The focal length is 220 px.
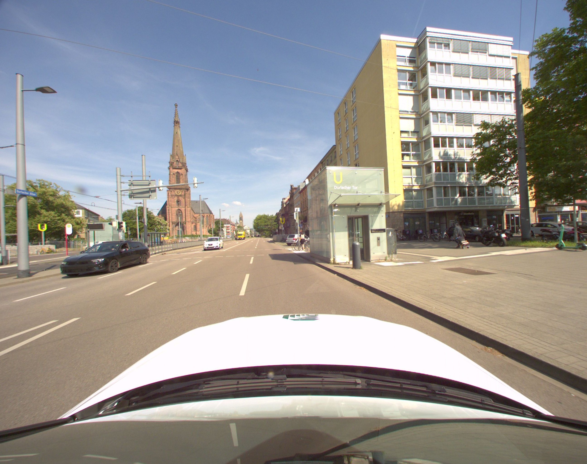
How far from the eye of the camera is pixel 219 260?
41.8 feet

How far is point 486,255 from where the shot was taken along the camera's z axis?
32.6 ft

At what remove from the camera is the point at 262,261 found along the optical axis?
12.1 meters

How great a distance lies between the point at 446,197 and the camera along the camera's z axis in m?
23.9

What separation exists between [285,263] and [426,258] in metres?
6.69

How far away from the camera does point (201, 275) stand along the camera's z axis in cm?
830

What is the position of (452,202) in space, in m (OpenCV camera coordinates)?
(16.91, -3.02, 24.04)

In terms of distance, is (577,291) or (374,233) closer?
(577,291)

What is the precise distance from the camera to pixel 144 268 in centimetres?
1108

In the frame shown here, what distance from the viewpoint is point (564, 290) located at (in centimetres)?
469

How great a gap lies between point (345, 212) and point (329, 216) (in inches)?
32.5

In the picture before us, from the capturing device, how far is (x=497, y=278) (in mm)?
5940

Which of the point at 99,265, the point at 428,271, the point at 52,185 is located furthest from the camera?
the point at 52,185

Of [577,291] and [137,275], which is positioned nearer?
[577,291]

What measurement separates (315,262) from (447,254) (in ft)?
22.4

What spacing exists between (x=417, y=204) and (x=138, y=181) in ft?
89.7

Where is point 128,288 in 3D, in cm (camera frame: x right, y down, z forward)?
(-512, 171, 665)

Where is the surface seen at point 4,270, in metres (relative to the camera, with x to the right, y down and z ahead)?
(-20.40, 2.73, 15.29)

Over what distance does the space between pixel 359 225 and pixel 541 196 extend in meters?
14.5

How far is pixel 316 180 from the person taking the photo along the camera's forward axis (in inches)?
439

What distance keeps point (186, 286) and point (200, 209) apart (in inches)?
1423

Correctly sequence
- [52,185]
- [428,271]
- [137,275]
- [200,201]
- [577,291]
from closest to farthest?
[577,291]
[428,271]
[137,275]
[200,201]
[52,185]

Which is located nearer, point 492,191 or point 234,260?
point 234,260
